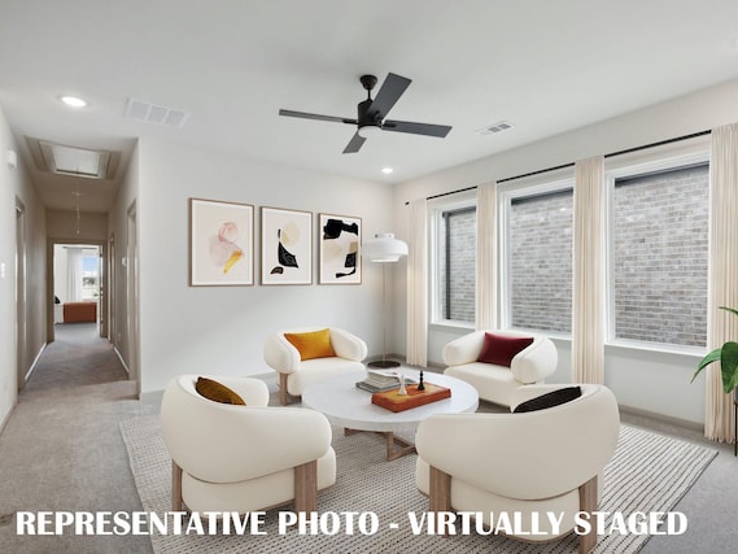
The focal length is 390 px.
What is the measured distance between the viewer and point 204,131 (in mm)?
4180

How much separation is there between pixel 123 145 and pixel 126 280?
204 centimetres

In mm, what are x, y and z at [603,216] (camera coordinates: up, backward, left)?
(607, -3816, -2340)

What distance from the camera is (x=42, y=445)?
3.17m

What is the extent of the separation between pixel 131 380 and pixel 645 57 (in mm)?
6278

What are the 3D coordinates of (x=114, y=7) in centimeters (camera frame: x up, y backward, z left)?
(153, -227, 144)

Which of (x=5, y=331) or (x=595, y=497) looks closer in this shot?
(x=595, y=497)

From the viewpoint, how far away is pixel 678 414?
3.33 m

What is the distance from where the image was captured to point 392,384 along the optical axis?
2957 mm

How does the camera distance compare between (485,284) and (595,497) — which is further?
(485,284)

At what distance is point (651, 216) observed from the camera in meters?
3.67

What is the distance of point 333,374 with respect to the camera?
12.8 feet

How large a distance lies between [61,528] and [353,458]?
1672 mm

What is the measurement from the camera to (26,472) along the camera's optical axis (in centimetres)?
273

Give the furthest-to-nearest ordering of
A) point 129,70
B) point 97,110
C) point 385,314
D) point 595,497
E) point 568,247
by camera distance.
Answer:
point 385,314
point 568,247
point 97,110
point 129,70
point 595,497

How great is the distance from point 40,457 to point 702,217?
225 inches

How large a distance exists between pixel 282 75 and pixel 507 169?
2.92 metres

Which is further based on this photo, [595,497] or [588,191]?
[588,191]

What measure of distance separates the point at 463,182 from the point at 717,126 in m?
2.68

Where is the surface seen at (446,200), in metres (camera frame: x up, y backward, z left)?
(1.09, -5.53, -1.11)

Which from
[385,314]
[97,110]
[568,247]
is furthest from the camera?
[385,314]

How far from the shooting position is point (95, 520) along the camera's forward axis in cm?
218

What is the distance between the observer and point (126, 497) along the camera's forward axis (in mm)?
2409
